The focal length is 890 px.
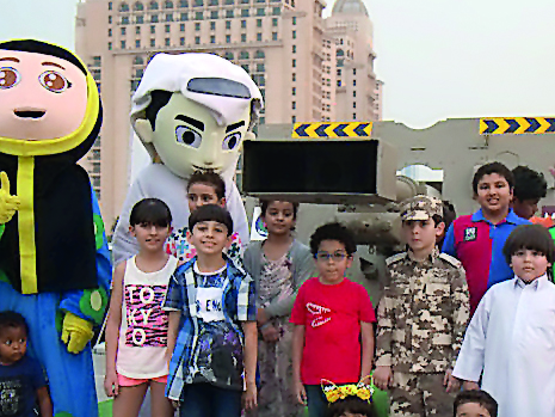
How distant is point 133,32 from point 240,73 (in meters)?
53.2

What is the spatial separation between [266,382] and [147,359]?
82cm

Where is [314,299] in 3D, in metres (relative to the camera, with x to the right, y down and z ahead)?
(0.17, 0.42, 4.12)

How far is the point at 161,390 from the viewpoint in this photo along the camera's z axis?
4.14m

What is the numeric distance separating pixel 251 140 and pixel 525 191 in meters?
1.44

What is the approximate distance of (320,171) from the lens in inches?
180

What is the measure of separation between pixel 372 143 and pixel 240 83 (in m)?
0.97

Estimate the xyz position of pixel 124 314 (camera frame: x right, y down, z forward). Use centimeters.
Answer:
(-68, 49, 421)

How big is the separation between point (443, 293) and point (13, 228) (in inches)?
77.1

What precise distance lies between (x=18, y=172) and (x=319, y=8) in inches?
2107

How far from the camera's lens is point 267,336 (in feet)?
14.8

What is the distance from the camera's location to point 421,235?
399 centimetres

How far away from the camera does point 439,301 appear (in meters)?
3.99

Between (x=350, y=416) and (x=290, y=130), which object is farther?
(x=290, y=130)

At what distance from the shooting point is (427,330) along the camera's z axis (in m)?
3.99

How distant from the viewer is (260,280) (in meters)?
4.64

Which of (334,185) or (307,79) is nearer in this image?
(334,185)

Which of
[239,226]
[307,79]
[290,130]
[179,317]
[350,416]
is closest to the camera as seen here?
[350,416]

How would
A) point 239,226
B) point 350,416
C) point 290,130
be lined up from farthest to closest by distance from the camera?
1. point 290,130
2. point 239,226
3. point 350,416

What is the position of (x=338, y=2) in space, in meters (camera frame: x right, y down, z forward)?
(4.80, -15.72, 69.62)

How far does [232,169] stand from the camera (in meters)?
5.12

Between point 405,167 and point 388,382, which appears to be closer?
point 388,382

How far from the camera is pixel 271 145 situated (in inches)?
183
